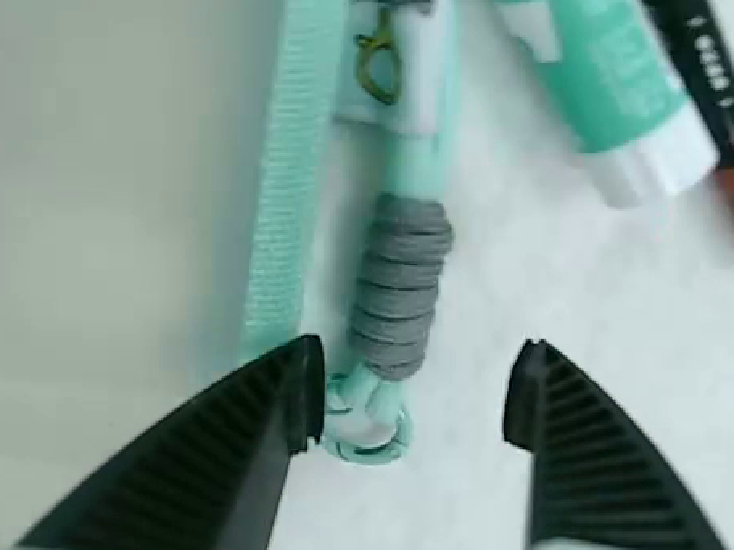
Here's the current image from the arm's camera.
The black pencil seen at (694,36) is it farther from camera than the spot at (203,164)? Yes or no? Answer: No.
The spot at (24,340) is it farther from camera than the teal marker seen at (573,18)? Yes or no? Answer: Yes.
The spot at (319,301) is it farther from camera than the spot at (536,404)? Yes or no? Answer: Yes.
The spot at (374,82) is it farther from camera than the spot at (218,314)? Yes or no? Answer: No.
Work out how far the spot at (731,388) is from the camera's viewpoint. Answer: Around 164 millimeters.
